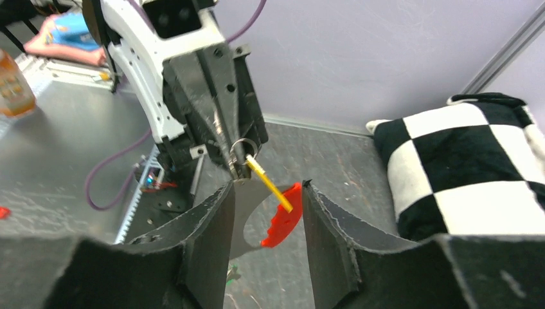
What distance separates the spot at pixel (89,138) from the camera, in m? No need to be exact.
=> 0.68 m, roughly.
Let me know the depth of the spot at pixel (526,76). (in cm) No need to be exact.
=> It's 65 cm away.
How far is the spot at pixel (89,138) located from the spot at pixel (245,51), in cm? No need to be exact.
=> That's roughly 61 cm.
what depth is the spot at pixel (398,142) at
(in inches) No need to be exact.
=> Approximately 27 in.
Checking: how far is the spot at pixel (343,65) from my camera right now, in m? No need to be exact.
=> Roughly 0.77 m from the viewpoint.
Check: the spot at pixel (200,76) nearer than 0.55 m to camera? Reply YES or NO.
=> YES
